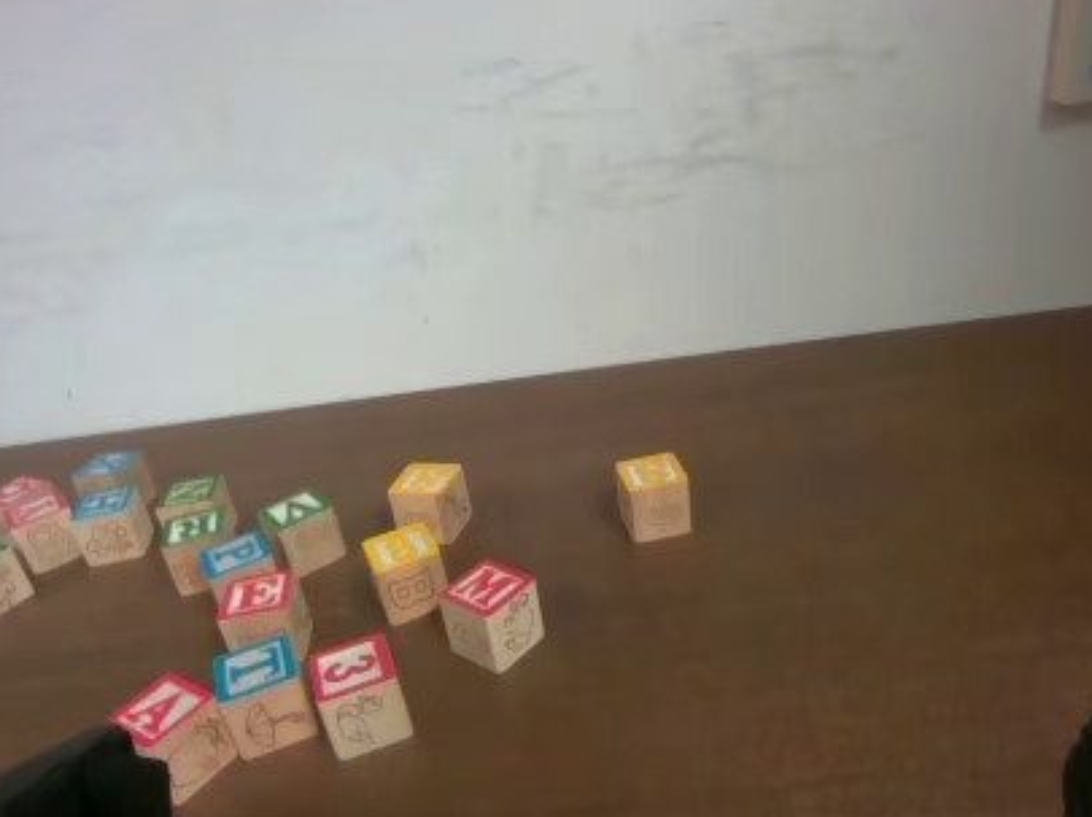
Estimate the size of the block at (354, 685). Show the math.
Real size: about 4.1 cm
Edge pixels: (342, 644), (374, 747)
Size in the image = sqrt((374 - 342)^2 + (747 - 644)^2) = 108 px
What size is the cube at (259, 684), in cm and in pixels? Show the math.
Real size: about 4.1 cm
Edge pixels: (246, 647), (281, 746)
Size in the image = sqrt((281 - 246)^2 + (746 - 647)^2) = 105 px
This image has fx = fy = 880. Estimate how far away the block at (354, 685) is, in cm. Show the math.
Distance = focal length * real size / size in the image = 880 * 4.1 / 108 = 33.4 cm
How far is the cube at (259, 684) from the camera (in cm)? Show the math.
Distance = focal length * real size / size in the image = 880 * 4.1 / 105 = 34.4 cm
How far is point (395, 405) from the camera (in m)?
0.620
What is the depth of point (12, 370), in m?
0.613
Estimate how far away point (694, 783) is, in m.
0.304
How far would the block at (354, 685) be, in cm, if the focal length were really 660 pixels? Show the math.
Distance = focal length * real size / size in the image = 660 * 4.1 / 108 = 25.1 cm
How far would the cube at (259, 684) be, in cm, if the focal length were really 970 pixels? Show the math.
Distance = focal length * real size / size in the image = 970 * 4.1 / 105 = 37.9 cm
